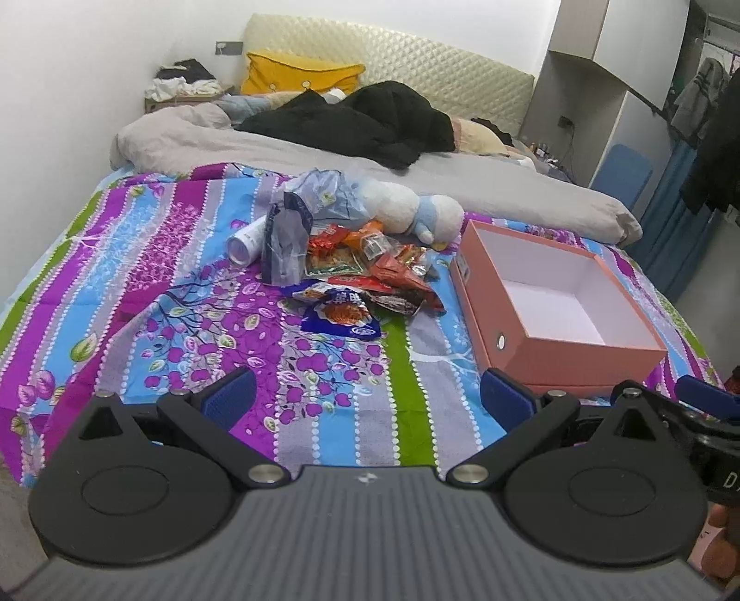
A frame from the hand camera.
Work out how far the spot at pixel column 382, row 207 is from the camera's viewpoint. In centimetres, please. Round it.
66
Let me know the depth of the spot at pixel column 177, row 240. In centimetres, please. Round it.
56
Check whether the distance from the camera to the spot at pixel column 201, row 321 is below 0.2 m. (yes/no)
no
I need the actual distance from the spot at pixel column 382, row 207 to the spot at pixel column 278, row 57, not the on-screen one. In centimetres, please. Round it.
153
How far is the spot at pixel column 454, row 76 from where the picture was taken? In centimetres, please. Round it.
177
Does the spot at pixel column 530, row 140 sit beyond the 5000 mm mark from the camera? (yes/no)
no
